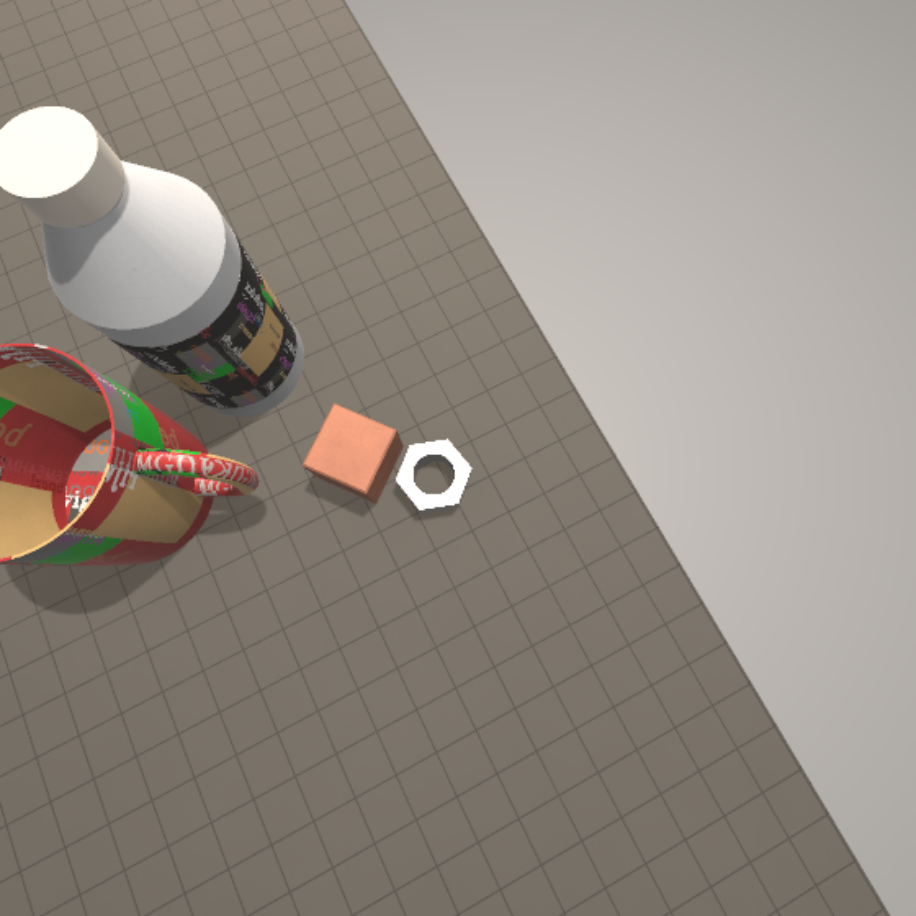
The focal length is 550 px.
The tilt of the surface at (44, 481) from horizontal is 87 degrees.
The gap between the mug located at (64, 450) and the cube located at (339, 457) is 1.9 cm.
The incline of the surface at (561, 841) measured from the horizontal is 0 degrees.
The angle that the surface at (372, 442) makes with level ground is 0 degrees.
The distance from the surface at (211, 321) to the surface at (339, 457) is 7.8 cm.
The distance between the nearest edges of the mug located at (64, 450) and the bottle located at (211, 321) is 1.3 cm.
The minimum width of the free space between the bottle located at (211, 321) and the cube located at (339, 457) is 3.5 cm.
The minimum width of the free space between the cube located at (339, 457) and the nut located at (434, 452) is 0.6 cm.
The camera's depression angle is 77 degrees.
